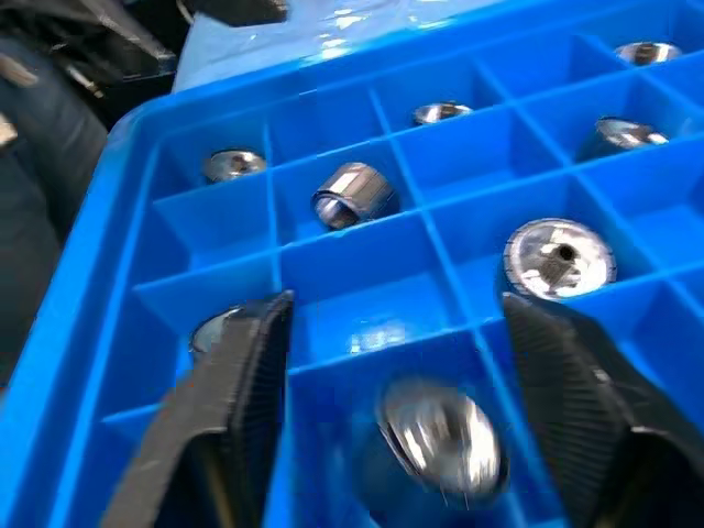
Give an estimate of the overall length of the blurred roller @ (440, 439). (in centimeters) I make the blurred roller @ (440, 439) about 3.2 centimeters.
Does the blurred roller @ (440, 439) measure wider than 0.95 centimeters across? Yes.
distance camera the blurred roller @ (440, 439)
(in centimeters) 9.9 centimeters.
